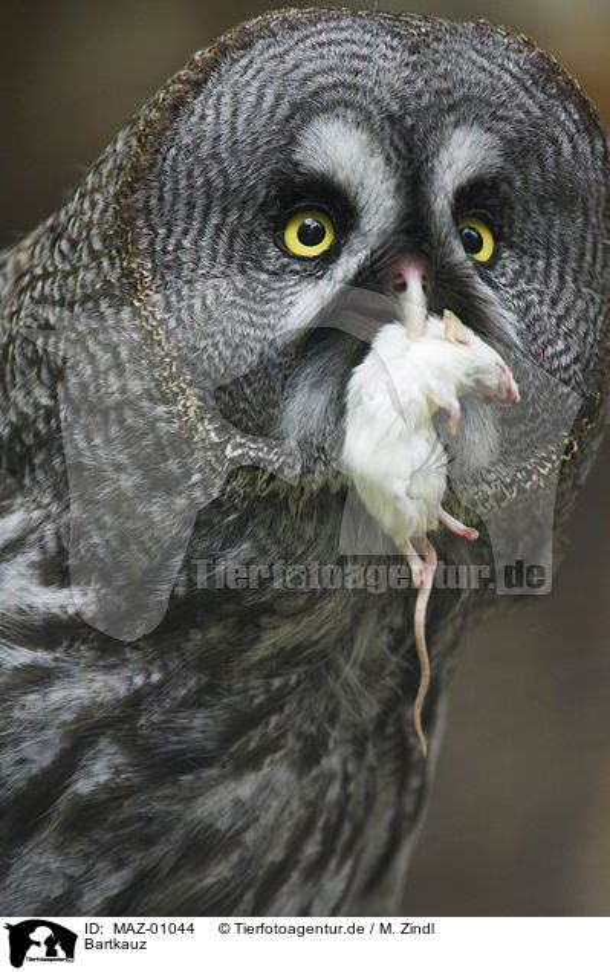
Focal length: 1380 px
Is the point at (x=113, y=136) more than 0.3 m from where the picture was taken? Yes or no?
yes
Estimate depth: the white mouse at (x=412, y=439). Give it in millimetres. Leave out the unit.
491
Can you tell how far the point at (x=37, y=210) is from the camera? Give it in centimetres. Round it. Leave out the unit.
53
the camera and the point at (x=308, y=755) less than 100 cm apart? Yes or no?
yes
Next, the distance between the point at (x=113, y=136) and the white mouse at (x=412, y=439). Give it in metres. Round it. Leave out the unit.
0.16
